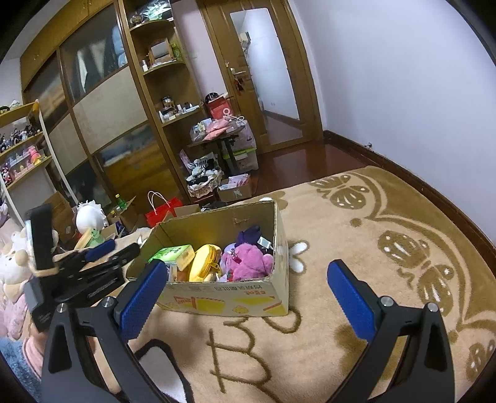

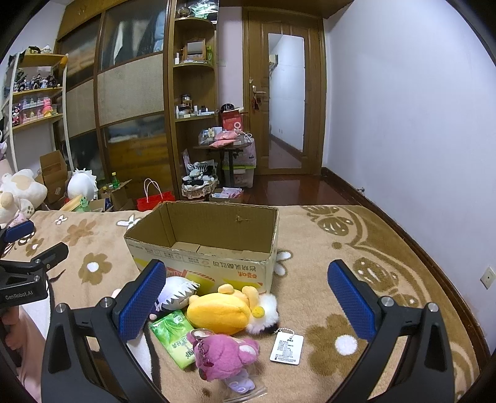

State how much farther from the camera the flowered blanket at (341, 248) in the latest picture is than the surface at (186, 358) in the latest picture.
0.20 meters
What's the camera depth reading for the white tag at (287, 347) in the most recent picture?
0.21 meters
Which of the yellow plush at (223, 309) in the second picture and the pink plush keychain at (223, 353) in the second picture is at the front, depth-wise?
the pink plush keychain
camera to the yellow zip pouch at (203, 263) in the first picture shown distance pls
0.30 meters
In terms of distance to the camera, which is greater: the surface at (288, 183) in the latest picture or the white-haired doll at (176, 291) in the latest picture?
the surface at (288, 183) in the latest picture
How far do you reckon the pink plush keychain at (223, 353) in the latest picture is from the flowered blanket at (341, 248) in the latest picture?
0.34 meters
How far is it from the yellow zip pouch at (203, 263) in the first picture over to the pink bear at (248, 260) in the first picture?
0.12 meters
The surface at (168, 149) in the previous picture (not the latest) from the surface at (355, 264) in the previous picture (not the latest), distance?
1.36 meters
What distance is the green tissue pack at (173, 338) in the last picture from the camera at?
0.19 meters
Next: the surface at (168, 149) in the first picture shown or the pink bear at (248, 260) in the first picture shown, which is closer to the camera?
the pink bear at (248, 260) in the first picture shown
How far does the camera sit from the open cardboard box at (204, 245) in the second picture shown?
0.42 meters
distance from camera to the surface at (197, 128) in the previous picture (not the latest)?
1.28 meters
